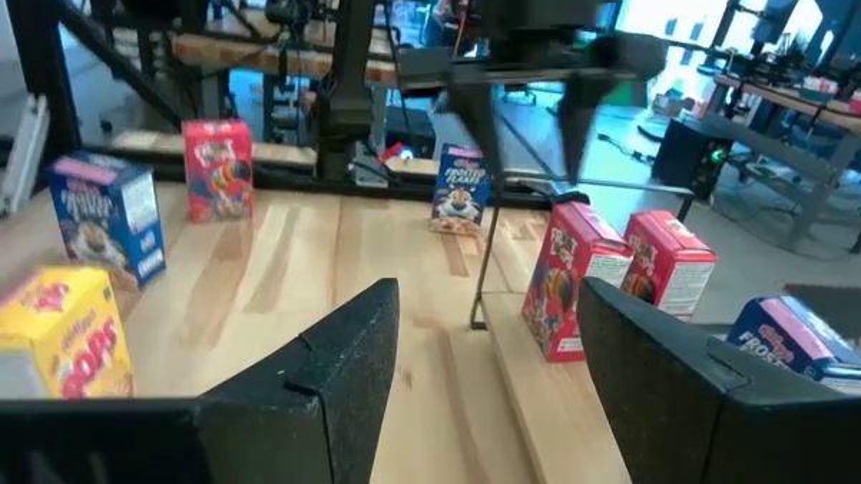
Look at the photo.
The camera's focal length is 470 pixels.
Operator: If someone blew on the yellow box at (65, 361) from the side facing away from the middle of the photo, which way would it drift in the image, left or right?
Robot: right
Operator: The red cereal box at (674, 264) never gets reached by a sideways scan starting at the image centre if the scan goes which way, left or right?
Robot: left
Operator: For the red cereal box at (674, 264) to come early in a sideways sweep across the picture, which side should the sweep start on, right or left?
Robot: right
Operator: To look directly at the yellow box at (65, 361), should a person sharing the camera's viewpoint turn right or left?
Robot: left
